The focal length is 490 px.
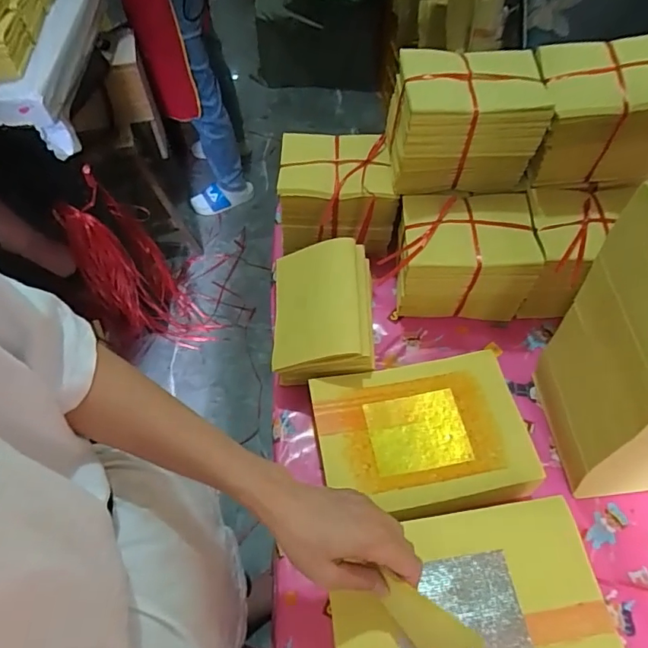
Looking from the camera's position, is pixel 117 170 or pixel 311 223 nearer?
pixel 311 223

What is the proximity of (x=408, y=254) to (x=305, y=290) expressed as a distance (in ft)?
0.527

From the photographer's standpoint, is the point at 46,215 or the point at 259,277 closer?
the point at 46,215

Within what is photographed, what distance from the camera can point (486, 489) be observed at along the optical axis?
516 millimetres

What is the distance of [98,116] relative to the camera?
1.357m

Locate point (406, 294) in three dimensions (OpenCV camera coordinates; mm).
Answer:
(108, -38, 640)

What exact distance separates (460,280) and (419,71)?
250 millimetres

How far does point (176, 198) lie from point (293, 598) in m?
1.581

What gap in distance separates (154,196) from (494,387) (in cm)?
130.9

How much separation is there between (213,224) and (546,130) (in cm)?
144.5

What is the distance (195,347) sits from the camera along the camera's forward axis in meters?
1.528

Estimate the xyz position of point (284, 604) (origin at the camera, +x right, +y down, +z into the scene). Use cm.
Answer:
(-4.2, 29.2, 50.7)

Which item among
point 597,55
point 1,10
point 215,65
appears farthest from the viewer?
point 215,65

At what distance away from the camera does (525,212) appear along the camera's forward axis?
61.4 cm

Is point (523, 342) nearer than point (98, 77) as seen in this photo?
Yes

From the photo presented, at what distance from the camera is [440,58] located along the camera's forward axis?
56.5 cm

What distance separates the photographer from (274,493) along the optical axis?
37.3 cm

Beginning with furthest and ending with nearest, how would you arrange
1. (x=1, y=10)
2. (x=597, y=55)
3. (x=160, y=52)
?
(x=160, y=52) → (x=1, y=10) → (x=597, y=55)

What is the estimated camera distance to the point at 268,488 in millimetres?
373

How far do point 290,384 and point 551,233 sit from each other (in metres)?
0.382

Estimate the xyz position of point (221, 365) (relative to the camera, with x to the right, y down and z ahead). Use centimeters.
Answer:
(-32.0, 13.0, 152.6)

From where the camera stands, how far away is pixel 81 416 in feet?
1.160

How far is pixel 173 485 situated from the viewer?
0.458 meters
